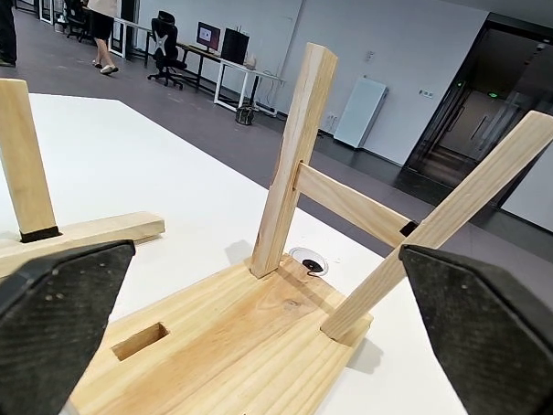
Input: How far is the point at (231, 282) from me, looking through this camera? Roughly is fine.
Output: Depth: 0.26 meters.
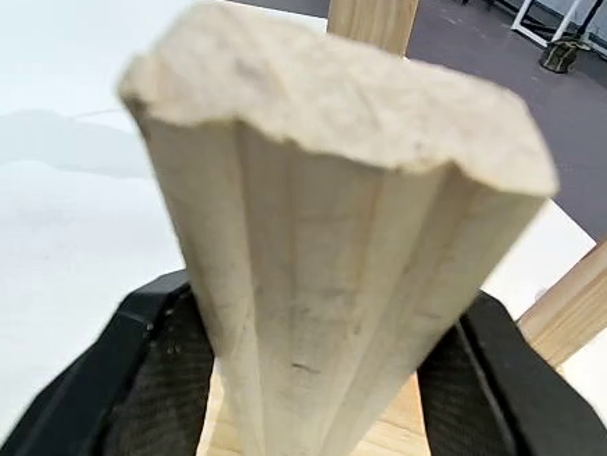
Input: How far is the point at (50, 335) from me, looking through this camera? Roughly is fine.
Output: Depth: 0.24 meters.
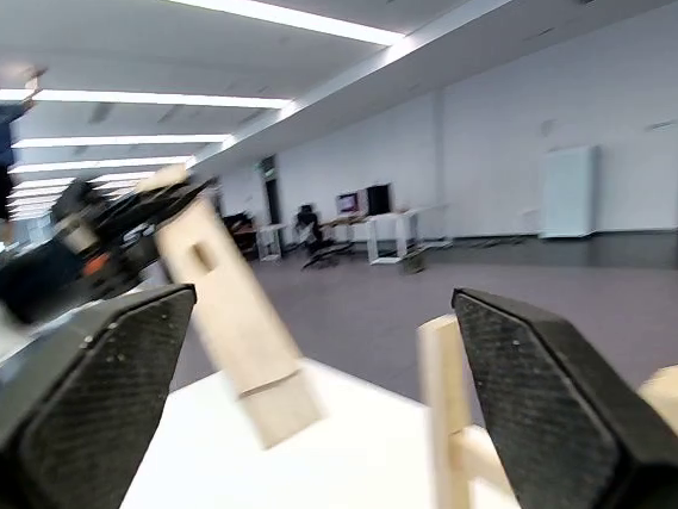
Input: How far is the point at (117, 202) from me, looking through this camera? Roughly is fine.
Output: Depth: 0.24 meters.
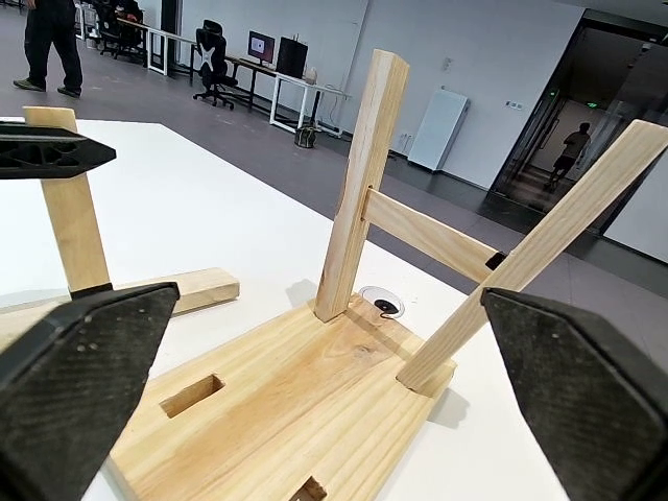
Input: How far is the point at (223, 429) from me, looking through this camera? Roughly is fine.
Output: Depth: 0.18 meters.
